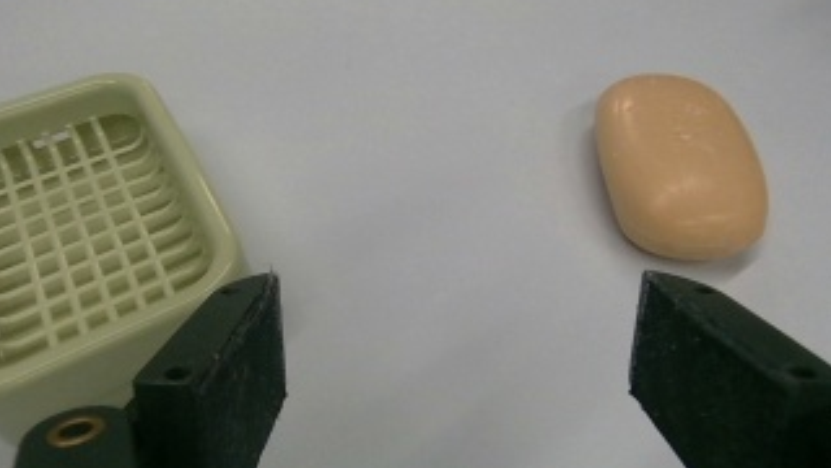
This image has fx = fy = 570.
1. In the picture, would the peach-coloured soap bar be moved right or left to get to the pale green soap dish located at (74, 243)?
left
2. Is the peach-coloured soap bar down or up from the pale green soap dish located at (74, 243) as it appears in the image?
up
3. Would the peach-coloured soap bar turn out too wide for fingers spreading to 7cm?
no
